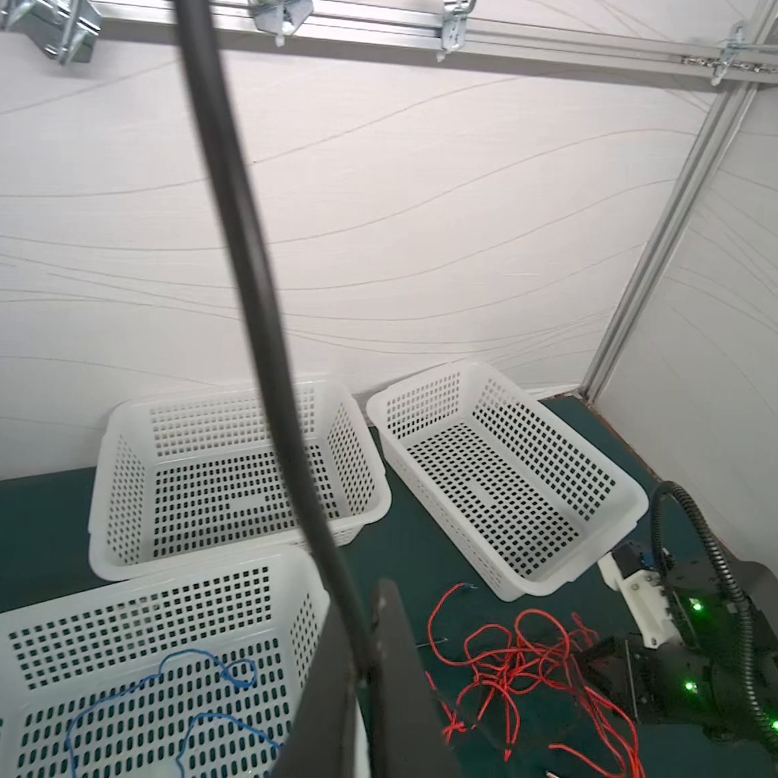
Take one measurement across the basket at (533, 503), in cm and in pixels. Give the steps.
Actual span ~ 35.6 cm
Opposite edges: (429, 371), (589, 566)
Apparent span = sqrt((589 - 429)**2 + (566 - 371)**2) = 252 px
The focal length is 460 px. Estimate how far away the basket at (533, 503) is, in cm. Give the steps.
Depth = focal length * actual span / apparent span = 460 * 35.6 / 252 = 65.0 cm
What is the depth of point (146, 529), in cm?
61.4
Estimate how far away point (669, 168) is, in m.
0.719
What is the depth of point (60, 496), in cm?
65.8
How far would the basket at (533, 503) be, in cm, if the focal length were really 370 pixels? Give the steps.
Depth = focal length * actual span / apparent span = 370 * 35.6 / 252 = 52.3 cm
